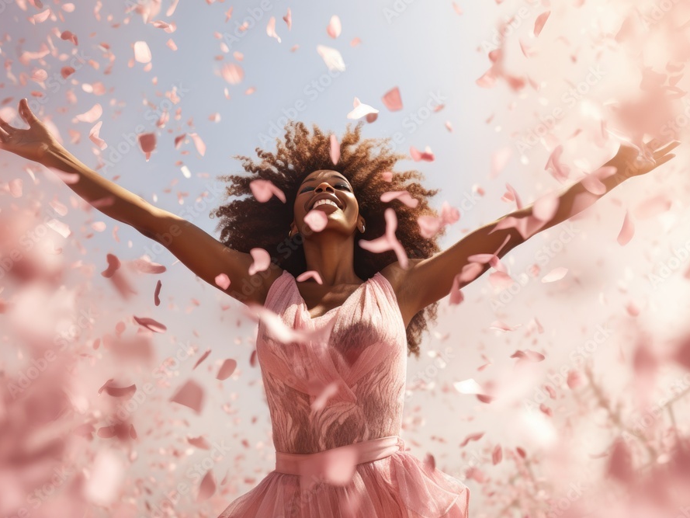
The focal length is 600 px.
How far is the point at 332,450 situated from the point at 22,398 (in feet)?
4.71

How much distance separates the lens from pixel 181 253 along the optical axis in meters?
2.73

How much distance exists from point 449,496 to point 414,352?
1.15m

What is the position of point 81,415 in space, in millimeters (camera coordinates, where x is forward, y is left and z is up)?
(2699, 1177, -699)

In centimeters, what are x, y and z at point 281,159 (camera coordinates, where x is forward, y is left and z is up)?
(355, 37, 58)

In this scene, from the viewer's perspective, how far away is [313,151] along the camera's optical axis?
3516mm

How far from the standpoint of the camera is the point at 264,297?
2.73m

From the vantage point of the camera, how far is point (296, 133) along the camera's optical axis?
11.8ft

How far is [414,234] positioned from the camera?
3.40 m

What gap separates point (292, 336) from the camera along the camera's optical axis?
7.72 feet

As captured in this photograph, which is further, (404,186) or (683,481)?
(404,186)

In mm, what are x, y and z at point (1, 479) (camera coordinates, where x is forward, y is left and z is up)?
(2518, 1430, -917)

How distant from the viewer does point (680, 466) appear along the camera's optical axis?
2531 millimetres

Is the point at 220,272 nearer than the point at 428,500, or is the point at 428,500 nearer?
the point at 428,500

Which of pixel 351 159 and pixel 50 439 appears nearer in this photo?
pixel 50 439

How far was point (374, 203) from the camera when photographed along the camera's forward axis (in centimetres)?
341

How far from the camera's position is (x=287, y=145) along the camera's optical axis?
3.58 m

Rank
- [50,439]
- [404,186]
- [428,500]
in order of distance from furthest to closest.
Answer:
[404,186], [50,439], [428,500]

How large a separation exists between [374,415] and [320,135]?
1840 mm

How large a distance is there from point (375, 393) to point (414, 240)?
1252mm

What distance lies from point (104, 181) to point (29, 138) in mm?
361

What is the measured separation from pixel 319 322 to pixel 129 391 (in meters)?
0.84

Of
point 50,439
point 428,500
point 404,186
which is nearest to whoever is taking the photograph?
point 428,500
